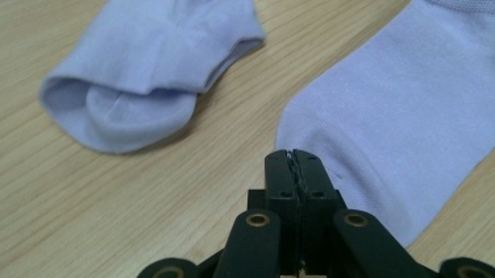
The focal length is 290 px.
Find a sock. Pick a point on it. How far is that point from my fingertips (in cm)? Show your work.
Where the fingertips would meet: pixel (285, 177), depth ≈ 11.4 cm
Sock: pixel (404, 115), depth ≈ 11.9 cm
Ahead = object depth - fingertip depth = 11.9 - 11.4 = 0.5 cm
Right of the fingertips ≈ 5.1 cm
Down from the fingertips ≈ -2.5 cm
Total distance = sqrt(ahead^2 + right^2 + down^2) = sqrt(0.5^2 + 5.1^2 + (-2.5)^2) = 5.7 cm
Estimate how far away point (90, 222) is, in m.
0.135
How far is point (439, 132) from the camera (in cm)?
11.8
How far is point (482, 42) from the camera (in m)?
0.145
